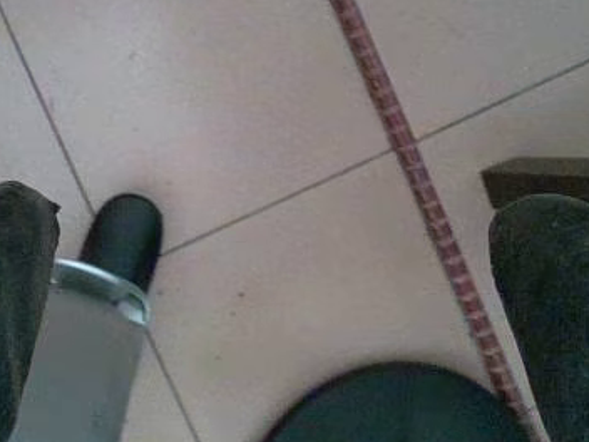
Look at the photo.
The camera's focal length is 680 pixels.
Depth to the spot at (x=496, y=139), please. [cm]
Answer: 71.6
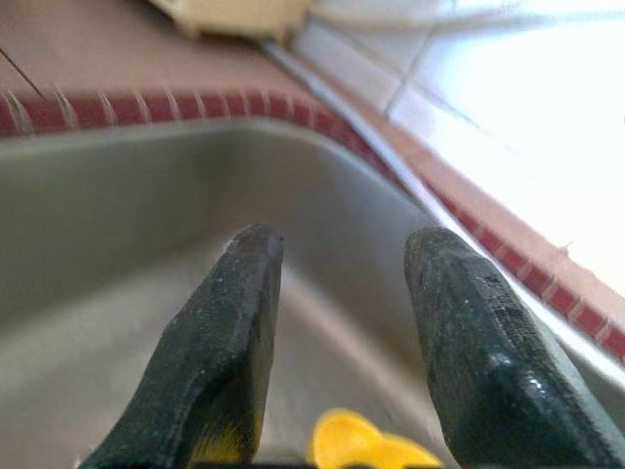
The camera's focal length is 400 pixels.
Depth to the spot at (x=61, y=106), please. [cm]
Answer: 17.7
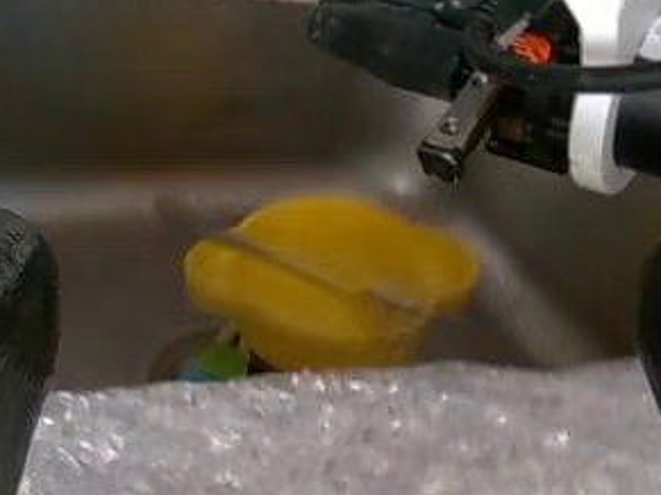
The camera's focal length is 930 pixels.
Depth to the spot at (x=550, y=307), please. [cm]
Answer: 53.6
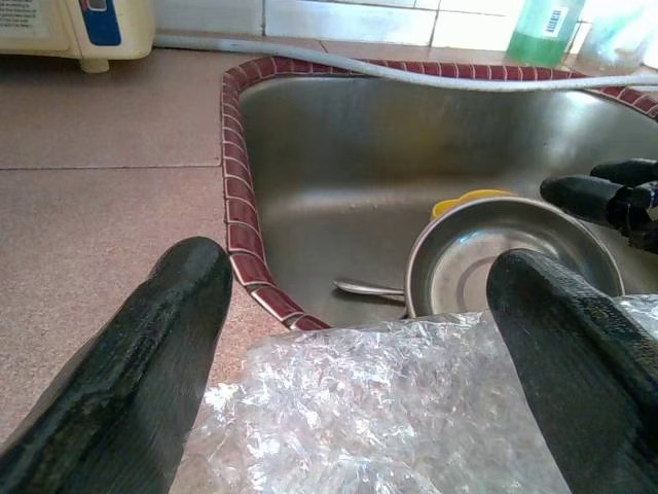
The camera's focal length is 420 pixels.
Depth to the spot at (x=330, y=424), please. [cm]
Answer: 9.3
